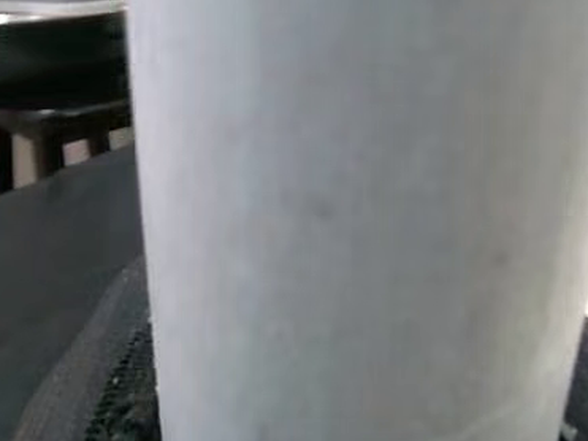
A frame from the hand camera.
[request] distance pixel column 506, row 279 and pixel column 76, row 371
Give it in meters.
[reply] 0.042 m.
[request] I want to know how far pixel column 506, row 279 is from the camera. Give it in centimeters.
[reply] 5.2 cm.
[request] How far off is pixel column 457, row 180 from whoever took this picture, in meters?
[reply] 0.047 m.
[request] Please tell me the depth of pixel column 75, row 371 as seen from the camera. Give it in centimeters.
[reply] 6.6 cm.
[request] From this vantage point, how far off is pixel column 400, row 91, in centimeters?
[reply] 4.5 cm.
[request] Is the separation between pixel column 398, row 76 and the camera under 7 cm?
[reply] Yes.
